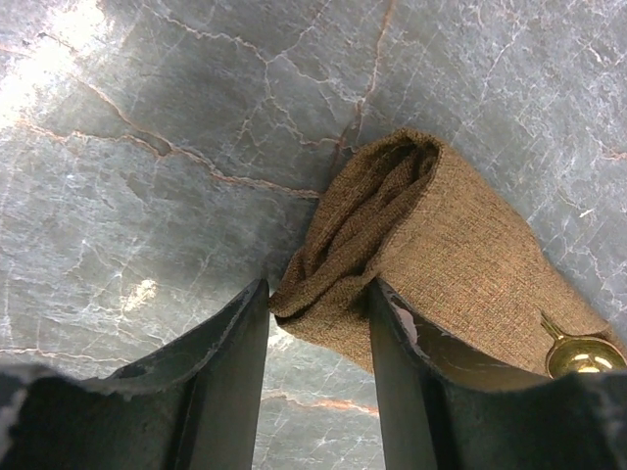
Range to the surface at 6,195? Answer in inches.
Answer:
4.5 in, roughly.
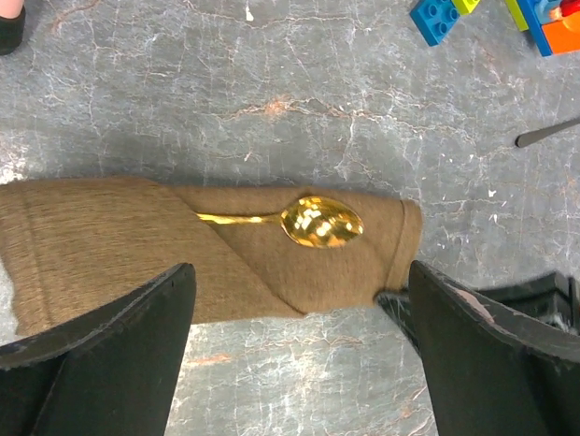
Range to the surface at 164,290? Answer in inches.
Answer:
4.6 in, roughly.
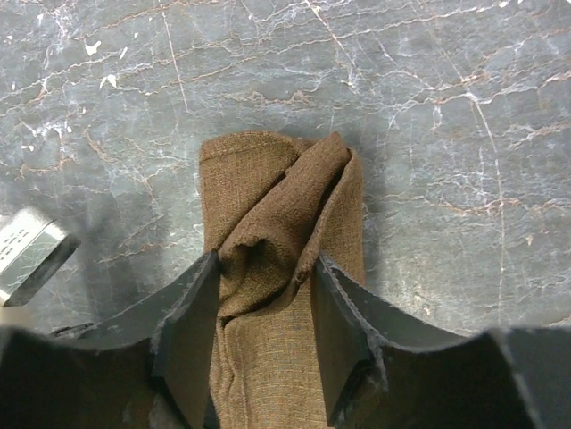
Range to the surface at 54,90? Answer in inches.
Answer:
9.4 in, roughly.
